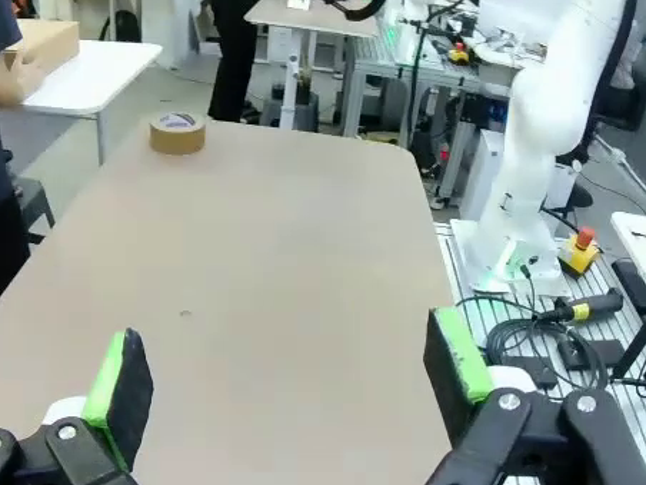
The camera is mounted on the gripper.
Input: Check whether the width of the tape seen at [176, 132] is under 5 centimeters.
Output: No.
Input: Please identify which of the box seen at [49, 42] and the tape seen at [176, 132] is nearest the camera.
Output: tape
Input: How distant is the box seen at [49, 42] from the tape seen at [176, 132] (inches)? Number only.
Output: 24.7
